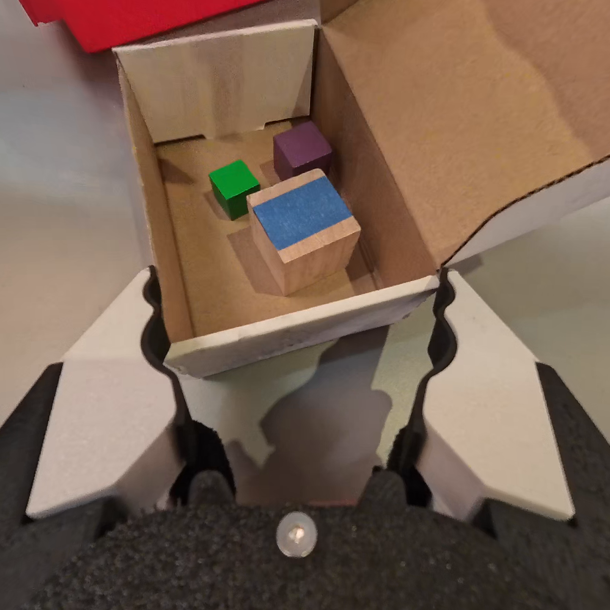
lens-to-point (416,110) distance ... 6 in
distance from camera to point (433,176) ... 5 in
distance camera to point (559,279) ... 8 in
